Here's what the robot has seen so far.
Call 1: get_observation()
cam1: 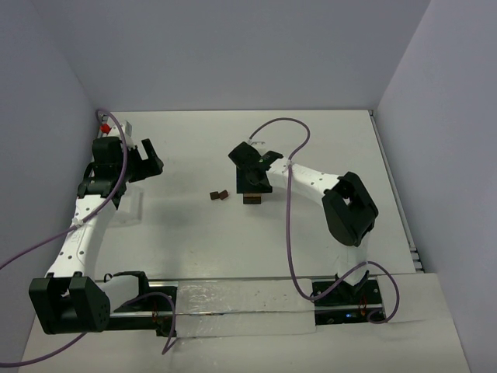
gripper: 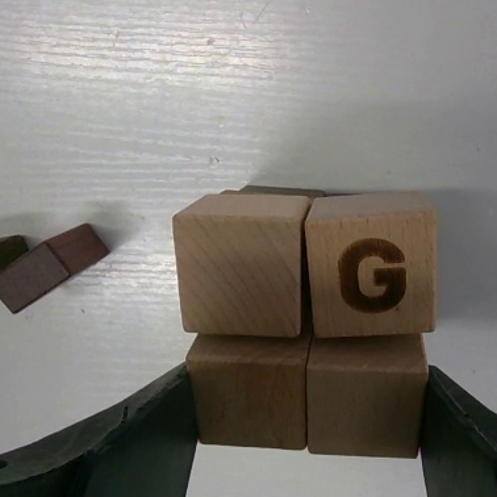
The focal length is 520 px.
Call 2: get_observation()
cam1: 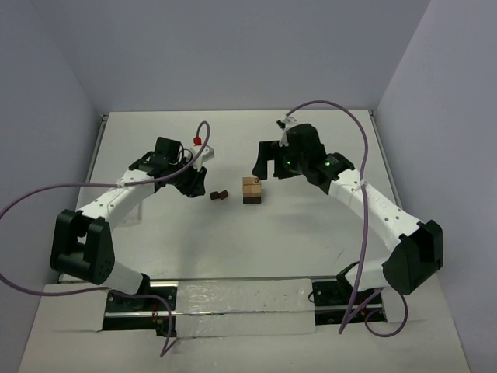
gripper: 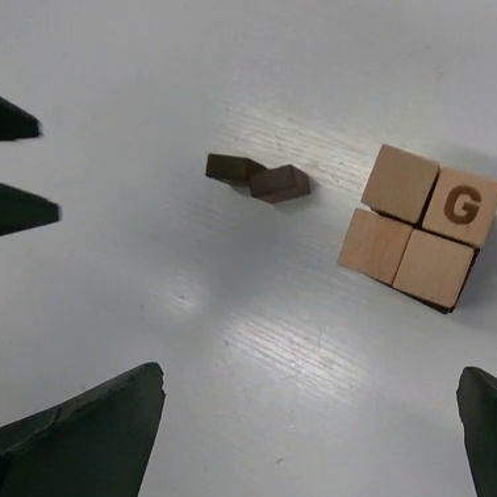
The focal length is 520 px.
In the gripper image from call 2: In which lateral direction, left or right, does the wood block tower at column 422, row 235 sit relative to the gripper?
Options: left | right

right

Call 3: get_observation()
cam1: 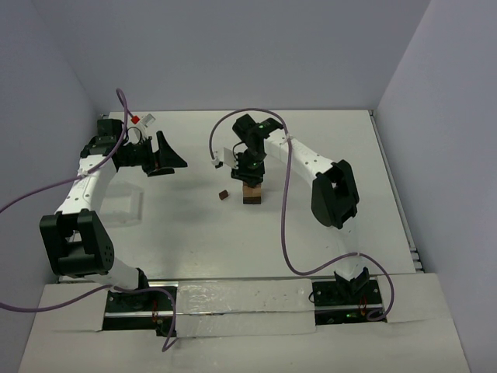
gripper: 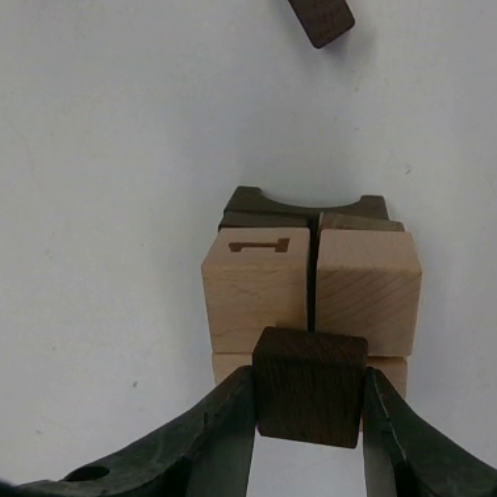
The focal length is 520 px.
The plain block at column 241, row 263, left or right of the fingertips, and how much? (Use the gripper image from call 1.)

1.5cm left

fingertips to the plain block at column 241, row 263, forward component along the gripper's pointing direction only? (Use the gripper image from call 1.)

0.6cm

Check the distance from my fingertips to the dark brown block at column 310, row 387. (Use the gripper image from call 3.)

1.1cm

